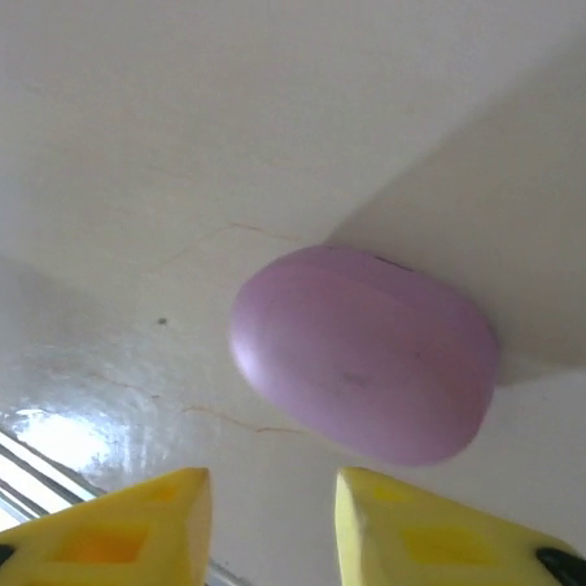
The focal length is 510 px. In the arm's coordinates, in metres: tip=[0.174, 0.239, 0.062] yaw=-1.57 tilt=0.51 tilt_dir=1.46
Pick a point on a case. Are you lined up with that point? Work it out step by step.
Case: pixel (363, 354)
Spot straight below the gripper: (331, 418)
Offset right in the image ≈ 0.006 m
Offset up in the image ≈ 0.018 m
Image right, in the arm's axes = (cos(yaw), sin(yaw)) = (cos(-1.57), sin(-1.57)) = (0.001, -1.000)
Image up, in the arm's axes = (-sin(yaw), cos(yaw)) = (1.000, 0.001)
Move = offset right × image right + offset up × image up = 0.006 × (0.001, -1.000) + 0.018 × (1.000, 0.001) = (0.018, -0.006) m
Goal = tip + move = (0.174, 0.239) + (0.018, -0.006) = (0.192, 0.233) m
Distance to move = √(0.018² + (-0.006)²) = 0.019 m
Lined up (within 0.02 m)? 0.019 < 0.02, so yes
